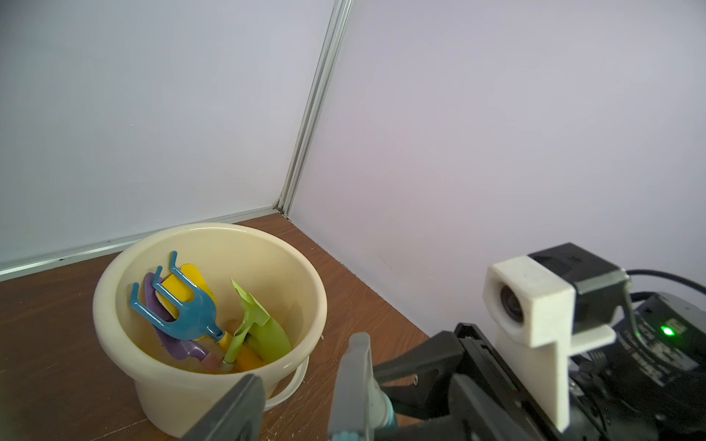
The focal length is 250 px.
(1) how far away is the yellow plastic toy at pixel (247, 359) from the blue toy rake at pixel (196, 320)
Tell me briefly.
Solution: 0.078 m or so.
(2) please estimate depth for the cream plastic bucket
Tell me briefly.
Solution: Somewhere near 0.258 m.
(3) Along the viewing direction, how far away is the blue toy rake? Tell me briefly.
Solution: Roughly 0.300 m.
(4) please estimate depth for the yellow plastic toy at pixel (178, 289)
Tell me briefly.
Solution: Roughly 0.299 m.
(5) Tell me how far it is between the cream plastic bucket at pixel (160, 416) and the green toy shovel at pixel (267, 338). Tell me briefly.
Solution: Around 0.122 m.
